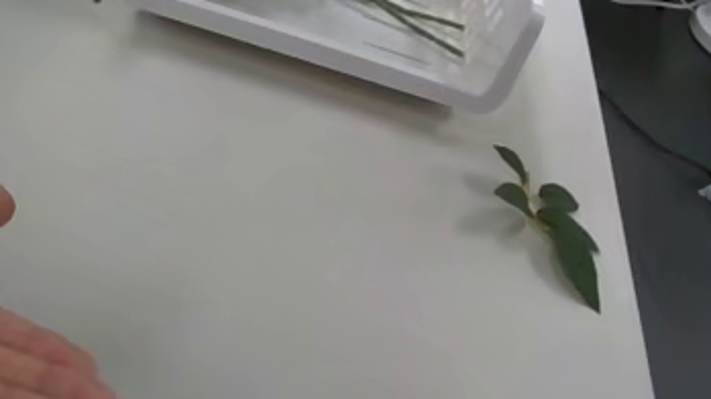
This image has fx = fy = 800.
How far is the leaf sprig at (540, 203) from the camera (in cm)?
71.3
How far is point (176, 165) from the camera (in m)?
0.60
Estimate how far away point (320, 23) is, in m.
0.77
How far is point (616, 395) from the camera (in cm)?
56.4
